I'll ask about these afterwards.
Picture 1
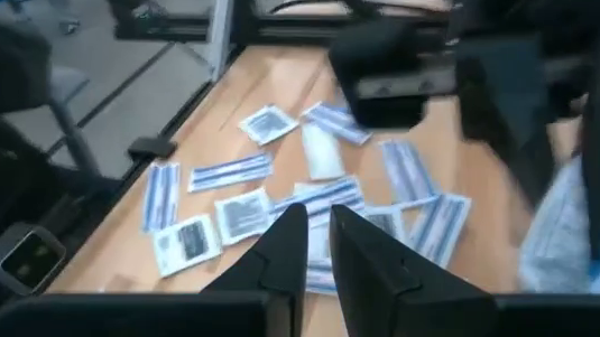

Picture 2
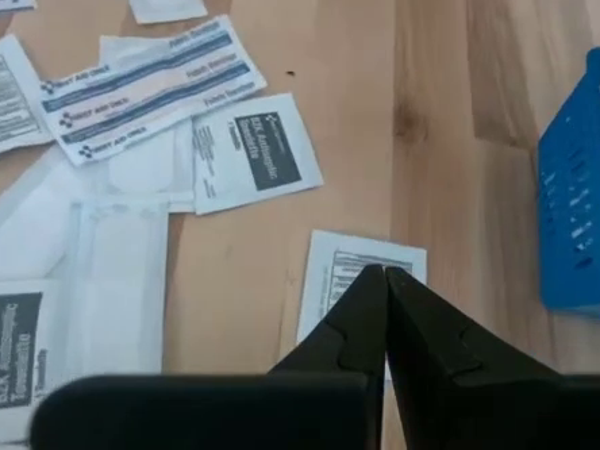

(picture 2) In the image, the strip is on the left.
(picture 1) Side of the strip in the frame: right.
